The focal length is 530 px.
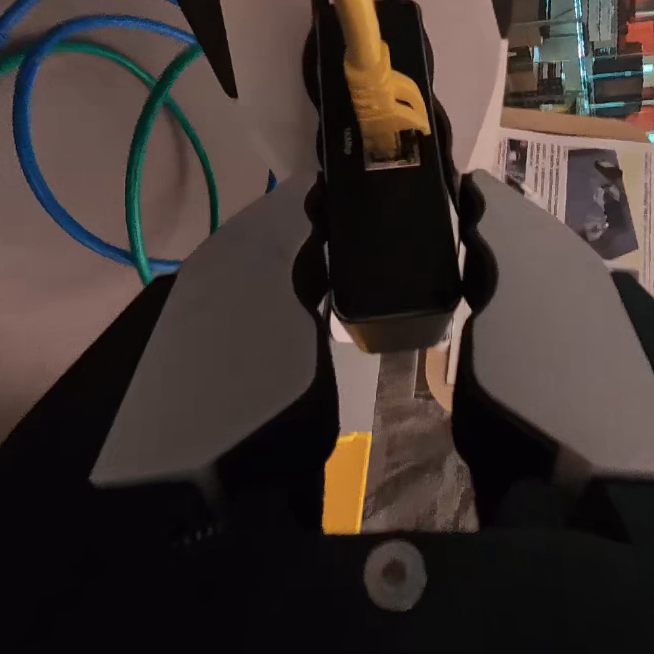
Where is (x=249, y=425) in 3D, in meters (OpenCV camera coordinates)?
(-0.009, 0.011, 0.075)

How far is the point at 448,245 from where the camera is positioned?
0.359 feet

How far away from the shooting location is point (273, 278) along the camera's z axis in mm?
96

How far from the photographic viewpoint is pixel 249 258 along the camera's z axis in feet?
0.329

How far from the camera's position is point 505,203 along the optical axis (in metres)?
0.106

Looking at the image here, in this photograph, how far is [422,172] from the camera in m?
0.112

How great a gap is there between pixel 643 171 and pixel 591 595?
59.6cm

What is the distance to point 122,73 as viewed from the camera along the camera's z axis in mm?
333

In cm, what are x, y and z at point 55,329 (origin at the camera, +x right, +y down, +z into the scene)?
(-15.1, -0.5, 33.4)

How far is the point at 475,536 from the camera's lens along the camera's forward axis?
5.8 cm

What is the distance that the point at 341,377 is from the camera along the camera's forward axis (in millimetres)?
663
